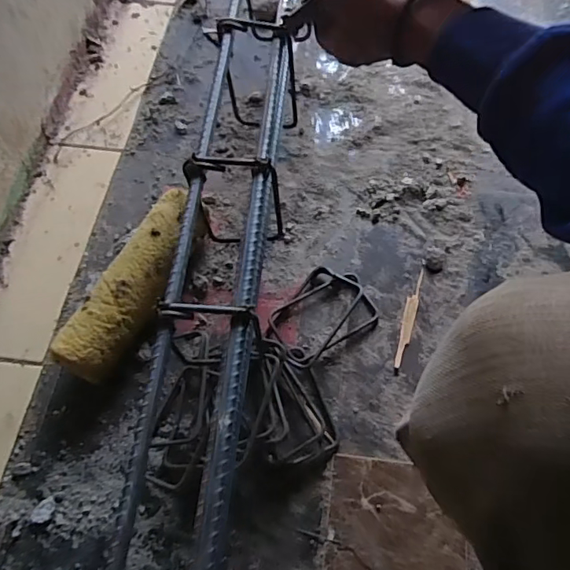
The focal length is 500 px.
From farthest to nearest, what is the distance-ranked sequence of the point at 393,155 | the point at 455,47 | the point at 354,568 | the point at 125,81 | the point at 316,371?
the point at 125,81
the point at 393,155
the point at 316,371
the point at 354,568
the point at 455,47

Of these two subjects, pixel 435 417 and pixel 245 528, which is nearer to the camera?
pixel 435 417

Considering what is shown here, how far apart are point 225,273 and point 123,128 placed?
284 mm

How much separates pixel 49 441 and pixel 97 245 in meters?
0.237

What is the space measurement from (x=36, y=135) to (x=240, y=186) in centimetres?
27.0

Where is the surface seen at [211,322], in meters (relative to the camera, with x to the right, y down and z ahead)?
(-0.083, 0.044, 0.569)

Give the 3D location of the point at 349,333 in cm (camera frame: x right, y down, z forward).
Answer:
(7.4, 5.6, 55.7)

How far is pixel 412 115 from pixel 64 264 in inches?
19.76

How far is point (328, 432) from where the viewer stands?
0.504m

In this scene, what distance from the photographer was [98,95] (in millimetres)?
756

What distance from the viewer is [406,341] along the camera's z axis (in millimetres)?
549

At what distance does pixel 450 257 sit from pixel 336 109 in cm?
28.1

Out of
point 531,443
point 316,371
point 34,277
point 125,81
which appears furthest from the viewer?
point 125,81

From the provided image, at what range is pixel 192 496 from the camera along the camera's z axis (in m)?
0.489

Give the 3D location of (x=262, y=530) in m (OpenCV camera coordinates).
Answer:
(-0.021, 0.236, 0.467)

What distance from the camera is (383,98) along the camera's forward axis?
0.730m

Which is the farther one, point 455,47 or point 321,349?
point 321,349

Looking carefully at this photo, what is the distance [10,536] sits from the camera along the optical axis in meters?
0.480

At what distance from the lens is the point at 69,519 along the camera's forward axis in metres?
0.483

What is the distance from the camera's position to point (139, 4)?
852 millimetres

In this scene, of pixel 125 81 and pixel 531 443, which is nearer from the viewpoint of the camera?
pixel 531 443

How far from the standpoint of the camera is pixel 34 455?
516 mm

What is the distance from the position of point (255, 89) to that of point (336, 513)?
57.5 centimetres
